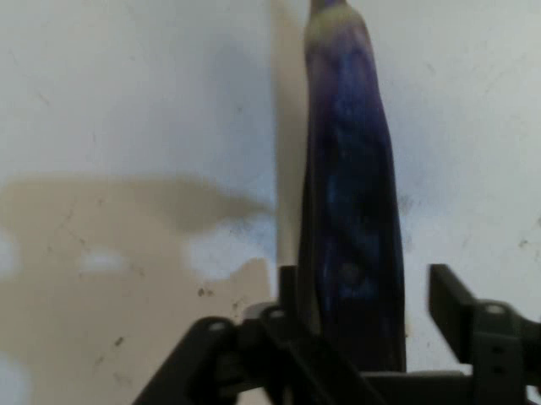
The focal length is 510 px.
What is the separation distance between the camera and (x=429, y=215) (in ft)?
0.790

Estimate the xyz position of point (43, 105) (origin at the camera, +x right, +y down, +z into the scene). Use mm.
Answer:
(-99, -42, 224)

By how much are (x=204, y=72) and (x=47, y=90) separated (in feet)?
0.225

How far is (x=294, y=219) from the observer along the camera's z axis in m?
0.235

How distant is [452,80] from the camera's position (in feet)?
0.803

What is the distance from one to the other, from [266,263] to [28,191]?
0.355 ft

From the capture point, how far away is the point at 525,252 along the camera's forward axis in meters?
0.245

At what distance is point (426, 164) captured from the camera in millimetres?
242

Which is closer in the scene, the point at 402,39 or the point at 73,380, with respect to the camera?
the point at 73,380

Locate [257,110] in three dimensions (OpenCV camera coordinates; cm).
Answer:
(-0.6, -4.2, 23.5)

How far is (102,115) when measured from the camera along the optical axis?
227mm

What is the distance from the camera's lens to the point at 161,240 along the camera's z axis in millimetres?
227

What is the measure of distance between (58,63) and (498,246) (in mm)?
217

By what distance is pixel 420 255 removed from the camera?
0.240 m

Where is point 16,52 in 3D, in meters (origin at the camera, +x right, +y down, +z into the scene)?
(-0.111, -0.065, 0.224)

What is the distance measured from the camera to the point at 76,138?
22.5 cm

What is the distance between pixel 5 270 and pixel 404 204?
0.586 ft

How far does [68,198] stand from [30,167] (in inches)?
0.81

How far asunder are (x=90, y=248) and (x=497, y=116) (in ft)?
0.648
